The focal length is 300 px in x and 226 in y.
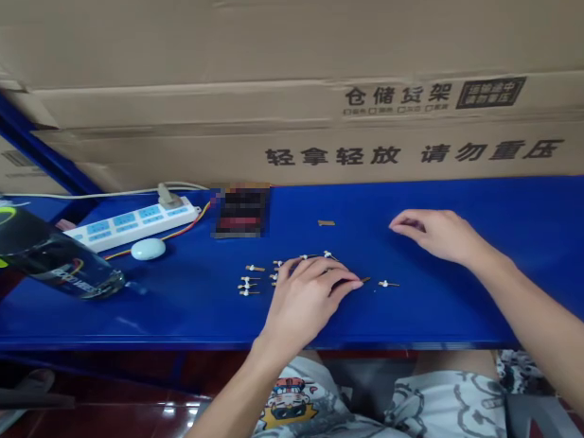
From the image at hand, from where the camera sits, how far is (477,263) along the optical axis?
31.9cm

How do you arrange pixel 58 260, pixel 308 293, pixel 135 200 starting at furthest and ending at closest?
pixel 135 200 → pixel 58 260 → pixel 308 293

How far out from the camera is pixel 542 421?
1.102 ft

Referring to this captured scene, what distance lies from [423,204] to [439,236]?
25.1 centimetres

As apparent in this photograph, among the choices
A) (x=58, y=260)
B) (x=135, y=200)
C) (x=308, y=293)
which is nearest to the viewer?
(x=308, y=293)

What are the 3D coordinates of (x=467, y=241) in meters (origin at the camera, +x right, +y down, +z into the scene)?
(0.211, 0.035, 0.338)

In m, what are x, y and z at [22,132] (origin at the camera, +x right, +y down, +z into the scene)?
(-0.417, -0.174, 0.550)

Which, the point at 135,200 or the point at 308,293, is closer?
the point at 308,293

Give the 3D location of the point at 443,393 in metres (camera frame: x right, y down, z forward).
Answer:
(0.242, 0.370, 0.417)

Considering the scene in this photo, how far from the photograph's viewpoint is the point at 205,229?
1.746 ft

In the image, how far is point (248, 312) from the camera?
0.46 metres

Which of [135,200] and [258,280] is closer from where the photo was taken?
[258,280]

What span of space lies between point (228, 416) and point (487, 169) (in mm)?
625

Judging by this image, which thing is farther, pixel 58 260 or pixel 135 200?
pixel 135 200

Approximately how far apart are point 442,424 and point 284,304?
373mm

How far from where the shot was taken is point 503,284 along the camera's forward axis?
0.976 ft

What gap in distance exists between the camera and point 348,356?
59.3 cm

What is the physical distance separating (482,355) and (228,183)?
0.66 metres

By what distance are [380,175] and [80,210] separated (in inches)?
24.43

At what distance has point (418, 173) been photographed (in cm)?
55.2

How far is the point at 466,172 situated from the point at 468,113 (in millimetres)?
154

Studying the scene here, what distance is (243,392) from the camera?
289 mm

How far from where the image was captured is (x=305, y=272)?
34.7cm
